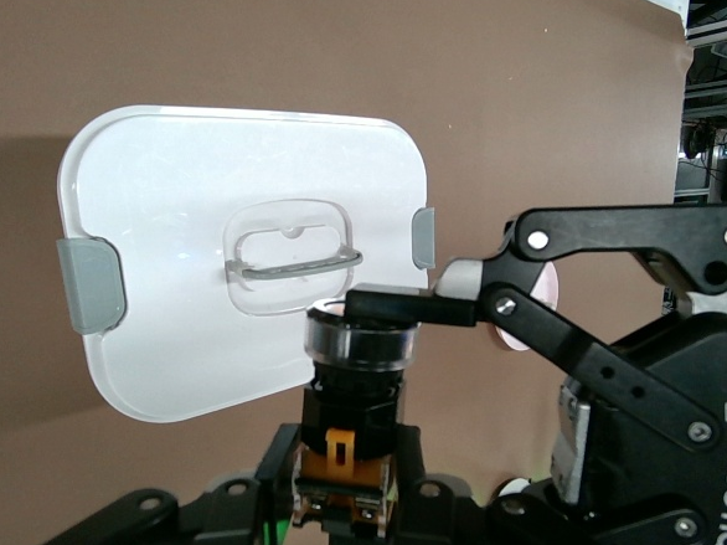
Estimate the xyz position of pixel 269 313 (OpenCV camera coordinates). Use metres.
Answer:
(-0.080, 0.035, 0.411)

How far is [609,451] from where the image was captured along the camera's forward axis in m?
0.13

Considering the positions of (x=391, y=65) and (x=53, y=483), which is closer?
(x=53, y=483)

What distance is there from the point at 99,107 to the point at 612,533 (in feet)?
1.65

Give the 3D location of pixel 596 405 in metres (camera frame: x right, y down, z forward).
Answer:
(0.068, 0.039, 0.136)

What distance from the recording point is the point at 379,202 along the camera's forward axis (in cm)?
46.5

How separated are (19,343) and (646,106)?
4.089ft

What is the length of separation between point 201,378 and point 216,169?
163mm

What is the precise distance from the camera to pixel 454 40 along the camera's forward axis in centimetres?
70.7

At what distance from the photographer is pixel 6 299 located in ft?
1.40

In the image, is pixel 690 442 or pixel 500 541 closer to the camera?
pixel 500 541

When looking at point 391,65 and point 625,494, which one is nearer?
point 625,494

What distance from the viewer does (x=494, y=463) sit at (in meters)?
0.91

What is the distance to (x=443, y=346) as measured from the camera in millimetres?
778

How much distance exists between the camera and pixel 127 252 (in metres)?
0.34

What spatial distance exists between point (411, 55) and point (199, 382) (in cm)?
51.5

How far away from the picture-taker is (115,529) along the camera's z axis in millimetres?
99
